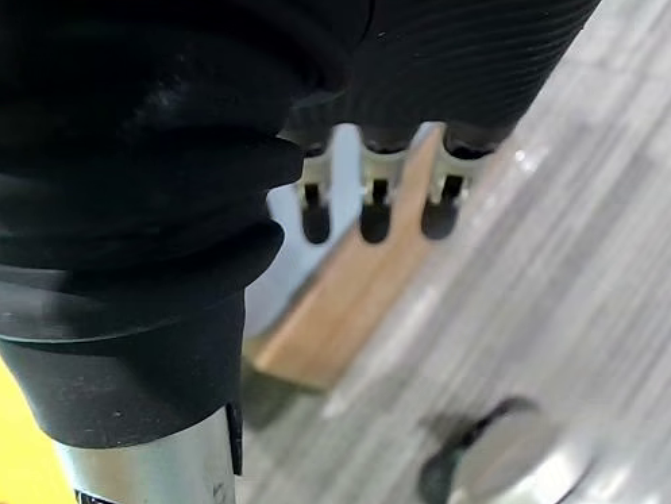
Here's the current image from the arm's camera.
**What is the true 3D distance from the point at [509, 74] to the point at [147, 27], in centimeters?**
6.4 centimeters.

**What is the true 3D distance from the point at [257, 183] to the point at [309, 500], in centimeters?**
56.7 centimeters.

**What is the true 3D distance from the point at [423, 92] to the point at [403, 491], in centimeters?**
52.8 centimeters.

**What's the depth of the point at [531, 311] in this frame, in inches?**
20.8 inches.

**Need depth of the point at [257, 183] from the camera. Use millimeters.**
64 millimeters.

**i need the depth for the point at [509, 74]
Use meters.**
0.080 meters.

